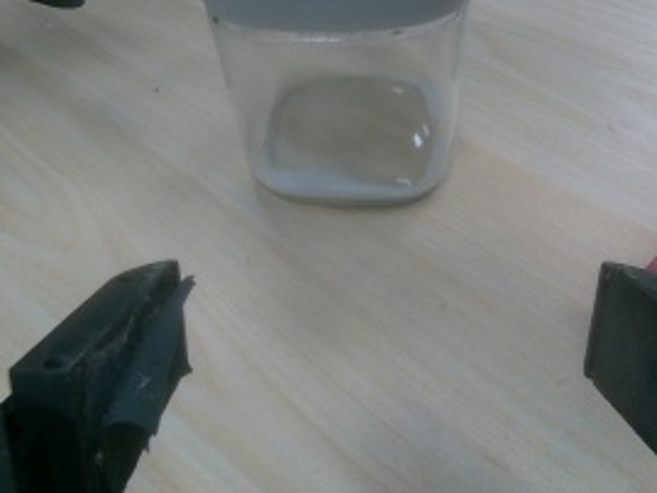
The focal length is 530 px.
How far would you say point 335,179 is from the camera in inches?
7.71

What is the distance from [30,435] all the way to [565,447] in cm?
12.2

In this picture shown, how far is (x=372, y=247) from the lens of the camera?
17.5 cm

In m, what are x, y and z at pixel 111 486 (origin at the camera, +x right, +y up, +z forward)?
(-0.029, -0.032, 0.070)

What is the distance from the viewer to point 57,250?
0.184m

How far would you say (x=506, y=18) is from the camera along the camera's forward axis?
25.4 cm

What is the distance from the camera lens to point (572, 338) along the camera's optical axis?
5.95 inches

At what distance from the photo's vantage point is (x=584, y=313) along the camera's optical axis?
0.156 metres

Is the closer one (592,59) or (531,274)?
(531,274)

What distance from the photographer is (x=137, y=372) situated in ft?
0.258

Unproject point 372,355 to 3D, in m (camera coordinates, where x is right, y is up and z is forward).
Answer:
(0.013, -0.031, 0.153)

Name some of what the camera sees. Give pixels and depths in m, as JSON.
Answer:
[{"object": "jar", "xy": [348, 79], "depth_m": 0.203}]

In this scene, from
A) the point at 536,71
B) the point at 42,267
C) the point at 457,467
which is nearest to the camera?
the point at 457,467

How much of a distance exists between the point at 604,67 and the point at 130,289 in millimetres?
222

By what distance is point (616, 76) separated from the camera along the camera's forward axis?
22.1cm

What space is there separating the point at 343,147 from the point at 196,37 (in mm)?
111

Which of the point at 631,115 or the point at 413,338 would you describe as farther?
the point at 631,115

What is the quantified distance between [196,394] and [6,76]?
0.642 ft
